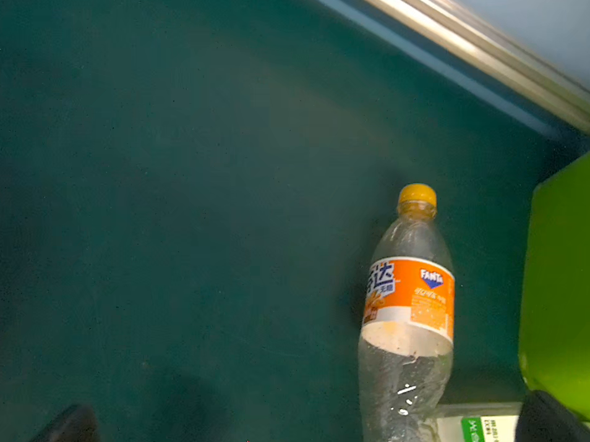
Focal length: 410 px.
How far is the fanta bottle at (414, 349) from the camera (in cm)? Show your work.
Physical size: about 5.9 cm
Edge pixels: (359, 347), (452, 351)
Size in pixels = sqrt((452 - 359)^2 + (351 - 347)^2) = 93 px
Distance = focal length * physical size / size in pixels = 410 * 5.9 / 93 = 26.0 cm
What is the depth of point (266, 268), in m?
0.31
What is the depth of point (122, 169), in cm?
29.8
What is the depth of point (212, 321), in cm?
27.6
